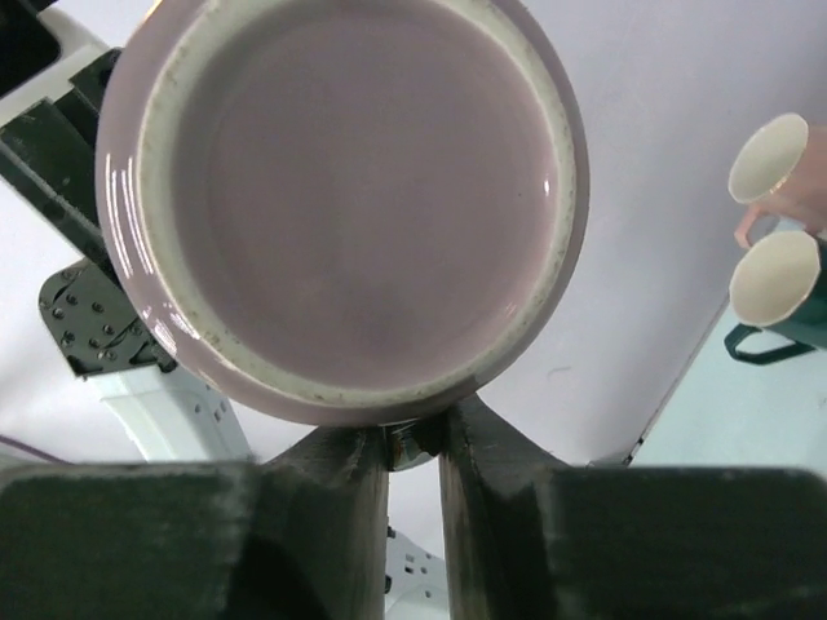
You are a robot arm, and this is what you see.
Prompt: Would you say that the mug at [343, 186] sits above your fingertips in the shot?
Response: yes

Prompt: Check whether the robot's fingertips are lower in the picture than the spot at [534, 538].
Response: no

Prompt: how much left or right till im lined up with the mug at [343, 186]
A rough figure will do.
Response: left by 13 mm

